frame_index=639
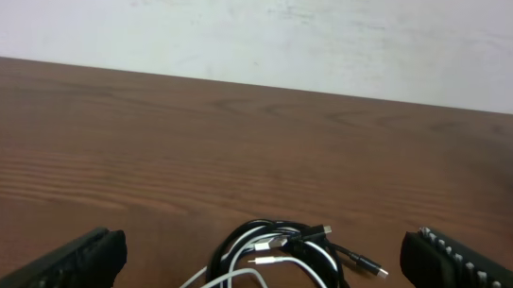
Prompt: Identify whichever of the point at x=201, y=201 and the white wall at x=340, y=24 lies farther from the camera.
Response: The white wall at x=340, y=24, I'd say.

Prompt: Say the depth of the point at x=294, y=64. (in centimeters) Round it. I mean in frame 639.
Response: Somewhere near 57 cm.

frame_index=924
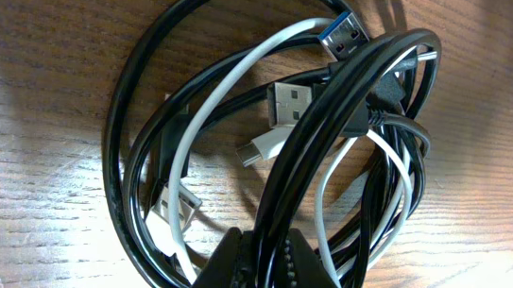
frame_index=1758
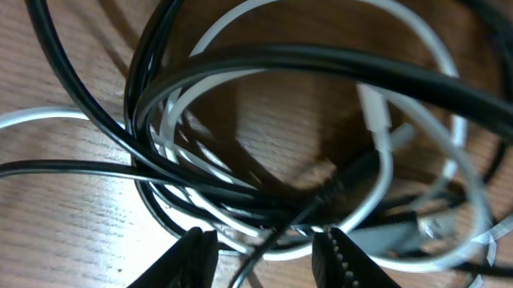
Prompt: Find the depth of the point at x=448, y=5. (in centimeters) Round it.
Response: It's roughly 11 cm from the lens.

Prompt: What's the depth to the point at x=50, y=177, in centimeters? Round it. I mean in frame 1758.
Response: Roughly 12 cm from the viewpoint.

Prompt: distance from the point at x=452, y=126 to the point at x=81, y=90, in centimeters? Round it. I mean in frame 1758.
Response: The distance is about 14 cm.

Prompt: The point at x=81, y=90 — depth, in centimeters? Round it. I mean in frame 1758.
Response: Close to 10 cm.

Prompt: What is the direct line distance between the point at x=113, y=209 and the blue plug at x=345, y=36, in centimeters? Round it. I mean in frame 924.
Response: Straight line: 10 cm.

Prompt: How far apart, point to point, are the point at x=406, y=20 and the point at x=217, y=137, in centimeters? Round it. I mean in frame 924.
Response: Close to 9 cm.

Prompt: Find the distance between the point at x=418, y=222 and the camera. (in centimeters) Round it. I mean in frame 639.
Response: Approximately 34 cm.

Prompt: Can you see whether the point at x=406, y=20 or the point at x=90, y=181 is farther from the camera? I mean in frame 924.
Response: The farther one is the point at x=406, y=20.

